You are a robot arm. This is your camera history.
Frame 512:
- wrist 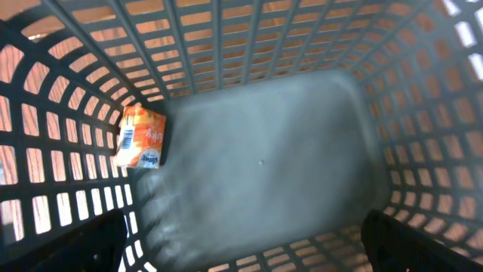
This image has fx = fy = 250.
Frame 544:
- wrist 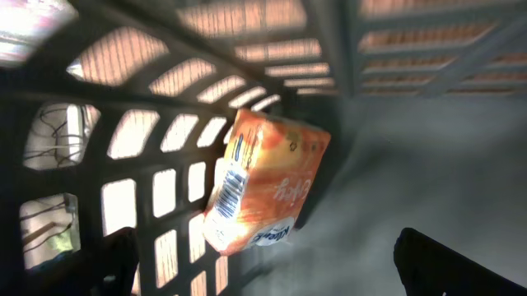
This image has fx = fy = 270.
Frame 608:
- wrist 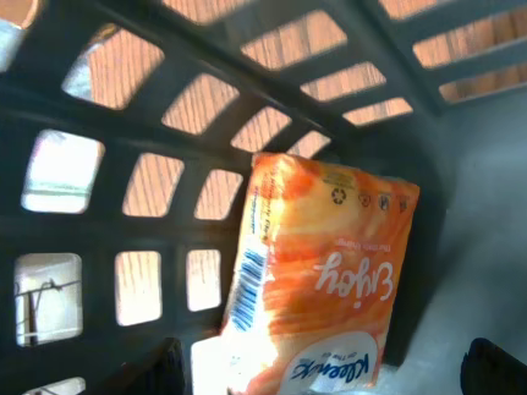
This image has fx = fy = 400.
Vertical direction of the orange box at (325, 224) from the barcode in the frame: up
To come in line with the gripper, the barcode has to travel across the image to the right.
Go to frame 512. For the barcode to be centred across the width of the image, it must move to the right.
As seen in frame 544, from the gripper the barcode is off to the left.
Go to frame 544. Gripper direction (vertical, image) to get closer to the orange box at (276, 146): up.
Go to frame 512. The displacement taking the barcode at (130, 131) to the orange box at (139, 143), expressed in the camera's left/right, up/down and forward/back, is 1.2 cm to the right, 1.5 cm down and 0.1 cm forward.
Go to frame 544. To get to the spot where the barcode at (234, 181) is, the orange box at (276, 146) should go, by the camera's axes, 2.1 cm to the left, 1.7 cm down and 0.7 cm forward.
